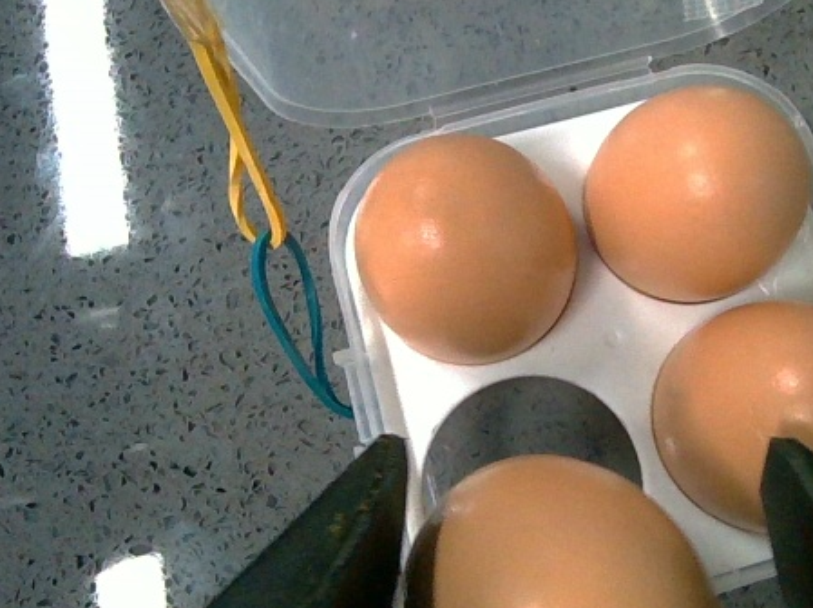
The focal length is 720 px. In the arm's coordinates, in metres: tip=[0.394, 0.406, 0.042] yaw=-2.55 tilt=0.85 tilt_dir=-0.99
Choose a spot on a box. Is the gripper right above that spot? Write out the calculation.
Box: pixel (614, 339)
Going straight down, the gripper lands at: (571, 458)
Error right in the image ≈ 0.012 m
Error up in the image ≈ 0.027 m
Image right, in the arm's axes = (cos(yaw), sin(yaw)) = (cos(-2.55), sin(-2.55)) = (-0.830, -0.558)
Image up, in the arm's axes = (-sin(yaw), cos(yaw)) = (0.558, -0.830)
Move = error right · image right + error up · image up = 0.012 · (-0.830, -0.558) + 0.027 · (0.558, -0.830) = (0.005, -0.029) m
Target = tip + move = (0.394, 0.406) + (0.005, -0.029) = (0.399, 0.377) m
Length of the move = √(0.005² + (-0.029)²) = 0.029 m
Lined up (within 0.02 m)? 0.029 ≥ 0.02, so no
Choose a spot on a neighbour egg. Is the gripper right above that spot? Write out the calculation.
Neighbour egg: pixel (784, 413)
Going straight down, the gripper lands at: (571, 458)
Error right in the image ≈ 0.034 m
Error up in the image ≈ 0.008 m
Image right, in the arm's axes = (cos(yaw), sin(yaw)) = (cos(-2.55), sin(-2.55)) = (-0.830, -0.558)
Image up, in the arm's axes = (-sin(yaw), cos(yaw)) = (0.558, -0.830)
Move = error right · image right + error up · image up = 0.034 · (-0.830, -0.558) + 0.008 · (0.558, -0.830) = (-0.024, -0.026) m
Target = tip + move = (0.394, 0.406) + (-0.024, -0.026) = (0.370, 0.380) m
Length of the move = √((-0.024)² + (-0.026)²) = 0.035 m
Lined up (within 0.02 m)? 0.035 ≥ 0.02, so no
